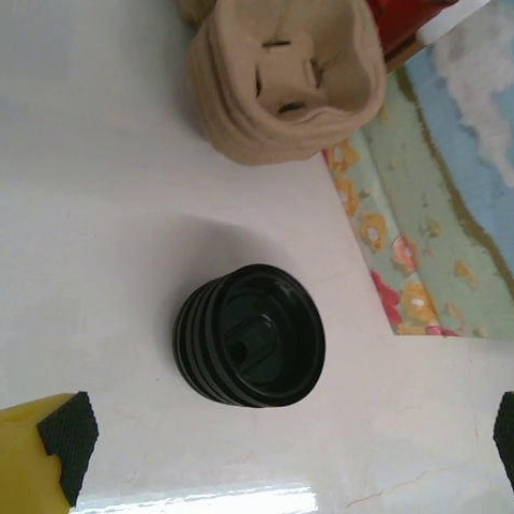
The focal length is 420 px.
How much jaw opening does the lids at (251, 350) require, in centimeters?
10.4 centimeters
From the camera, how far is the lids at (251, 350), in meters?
0.277 meters
